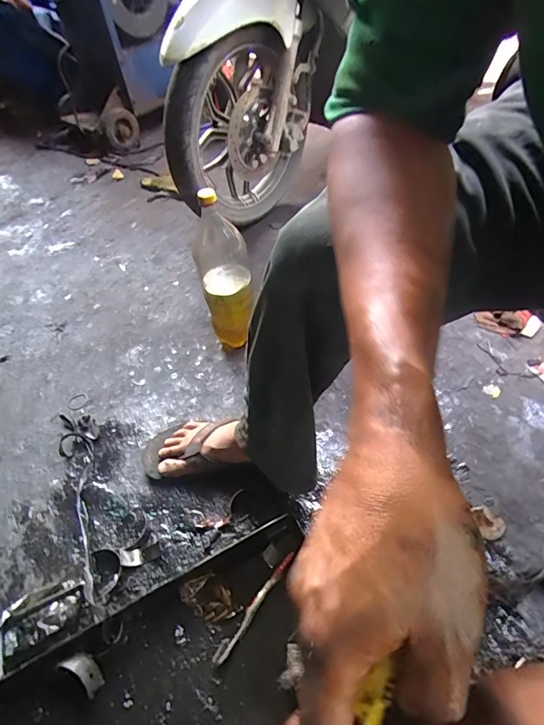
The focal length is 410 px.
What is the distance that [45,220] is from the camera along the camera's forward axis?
1450mm

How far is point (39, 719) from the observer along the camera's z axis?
1.747ft

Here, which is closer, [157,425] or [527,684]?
[527,684]

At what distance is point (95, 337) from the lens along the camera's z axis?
3.310 feet

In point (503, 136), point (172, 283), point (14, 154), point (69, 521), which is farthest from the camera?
point (14, 154)

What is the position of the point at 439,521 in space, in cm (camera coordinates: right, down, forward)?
(6.4, 6.1, 15.8)

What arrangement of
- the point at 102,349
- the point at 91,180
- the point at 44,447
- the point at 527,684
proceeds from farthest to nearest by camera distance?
1. the point at 91,180
2. the point at 102,349
3. the point at 44,447
4. the point at 527,684

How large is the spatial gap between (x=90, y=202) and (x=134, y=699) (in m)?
1.469

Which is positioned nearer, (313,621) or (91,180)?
(313,621)

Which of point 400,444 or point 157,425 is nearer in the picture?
point 400,444

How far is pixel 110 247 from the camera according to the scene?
4.166 ft

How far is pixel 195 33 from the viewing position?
2.567ft

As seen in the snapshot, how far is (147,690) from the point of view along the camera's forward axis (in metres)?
0.538

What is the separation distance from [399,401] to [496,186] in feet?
0.863

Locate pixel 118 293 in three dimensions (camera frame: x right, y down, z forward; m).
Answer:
(-0.419, -0.190, 1.130)

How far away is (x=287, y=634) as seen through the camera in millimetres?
561

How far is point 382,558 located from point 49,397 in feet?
2.994

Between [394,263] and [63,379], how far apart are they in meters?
0.893

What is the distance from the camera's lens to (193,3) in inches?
30.01

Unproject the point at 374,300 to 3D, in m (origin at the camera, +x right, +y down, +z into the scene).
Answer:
(0.052, -0.031, 0.208)

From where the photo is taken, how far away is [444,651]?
0.494ft

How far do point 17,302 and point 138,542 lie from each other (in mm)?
814

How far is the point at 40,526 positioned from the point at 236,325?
51.2cm
